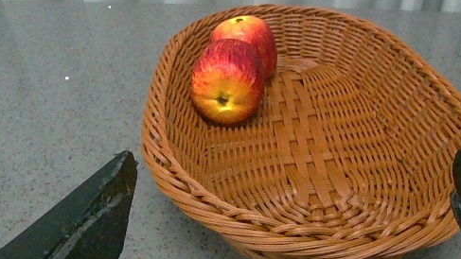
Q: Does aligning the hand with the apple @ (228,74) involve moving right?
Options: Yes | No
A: No
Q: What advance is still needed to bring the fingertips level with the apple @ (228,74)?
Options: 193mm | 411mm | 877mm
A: 193mm
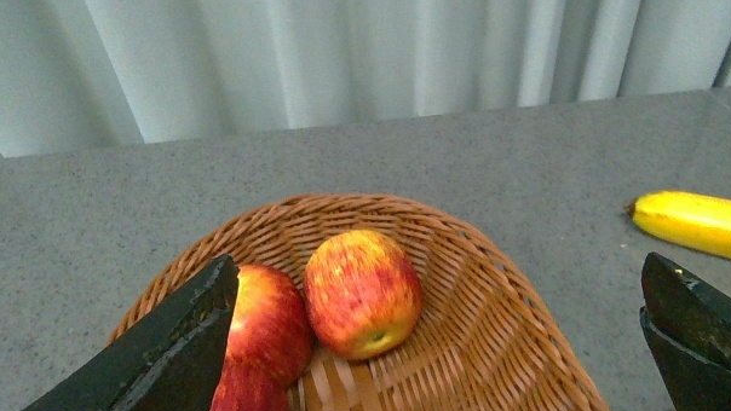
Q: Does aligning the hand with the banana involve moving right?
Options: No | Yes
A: Yes
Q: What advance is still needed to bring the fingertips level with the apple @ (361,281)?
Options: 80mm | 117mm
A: 117mm
